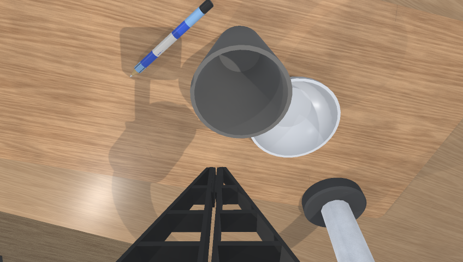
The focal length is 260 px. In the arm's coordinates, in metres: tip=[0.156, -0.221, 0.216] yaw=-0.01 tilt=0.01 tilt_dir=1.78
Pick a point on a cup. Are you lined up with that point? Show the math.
Cup: at (241, 85)
Going straight down, the gripper lands at: (227, 53)
Offset right in the picture ≈ 0.012 m
Offset up in the picture ≈ -0.024 m
Picture right, in the arm's axes = (cos(yaw), sin(yaw)) = (cos(-0.01), sin(-0.01)) = (1.000, -0.010)
Picture up, in the arm's axes = (-sin(yaw), cos(yaw)) = (0.010, 1.000)
Move = offset right × picture right + offset up × picture up = 0.012 × (1.000, -0.010) + (-0.024) × (0.010, 1.000) = (0.012, -0.024) m
Goal = tip + move = (0.156, -0.221) + (0.012, -0.024) = (0.168, -0.245) m
Length of the move = √(0.012² + (-0.024)²) = 0.027 m
Lined up (within 0.02 m)? 0.027 ≥ 0.02, so no
